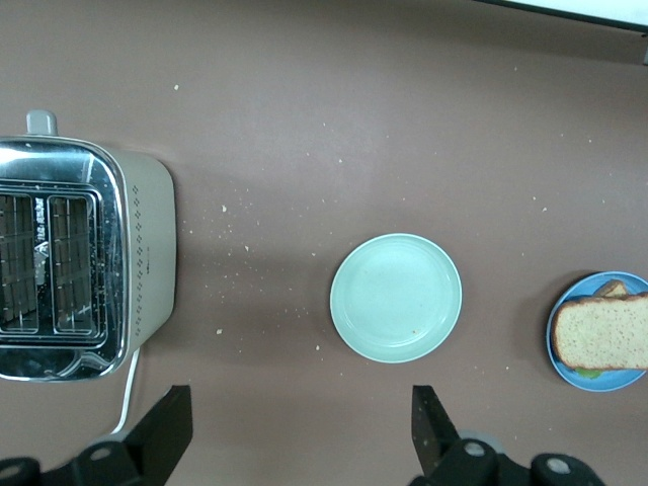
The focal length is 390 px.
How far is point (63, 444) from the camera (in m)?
0.60
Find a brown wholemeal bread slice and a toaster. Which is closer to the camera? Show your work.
Brown wholemeal bread slice: at (599, 333), depth ≈ 57.5 cm
Toaster: at (88, 208), depth ≈ 37.8 cm
Comparison: 37.8 < 57.5
Answer: toaster
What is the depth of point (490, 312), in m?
0.62
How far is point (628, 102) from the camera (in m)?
0.59
